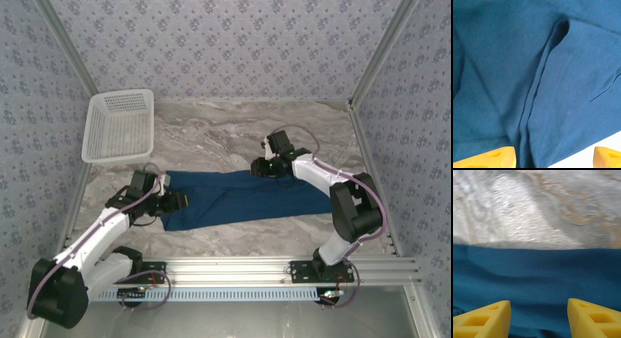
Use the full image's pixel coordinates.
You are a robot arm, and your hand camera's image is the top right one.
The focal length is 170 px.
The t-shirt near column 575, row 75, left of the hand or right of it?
right

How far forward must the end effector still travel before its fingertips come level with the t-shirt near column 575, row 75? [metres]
0.113

